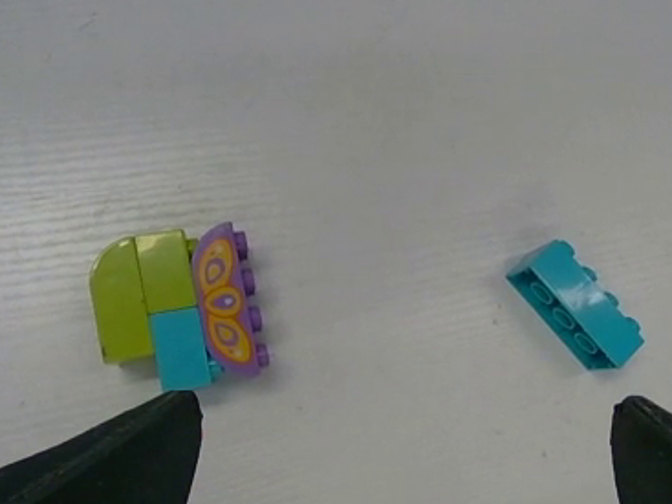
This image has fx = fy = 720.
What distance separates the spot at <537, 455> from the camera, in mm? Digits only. 325
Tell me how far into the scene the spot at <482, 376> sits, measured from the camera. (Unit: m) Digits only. 0.330
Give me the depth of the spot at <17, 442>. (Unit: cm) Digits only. 30.1
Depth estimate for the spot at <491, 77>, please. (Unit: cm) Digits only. 36.0
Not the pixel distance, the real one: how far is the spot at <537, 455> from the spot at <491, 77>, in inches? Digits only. 7.4
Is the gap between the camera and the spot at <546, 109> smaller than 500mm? yep
